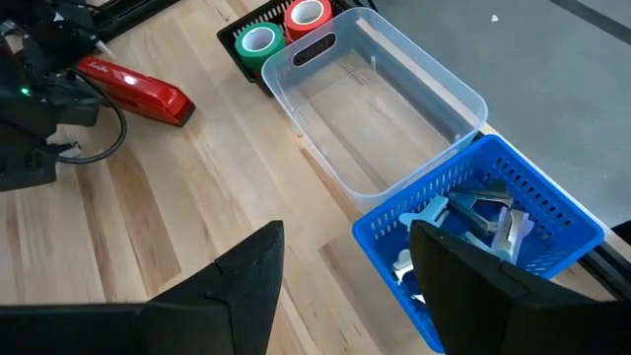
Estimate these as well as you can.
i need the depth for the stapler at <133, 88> About 16.1 in
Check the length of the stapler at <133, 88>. About 6.7 in
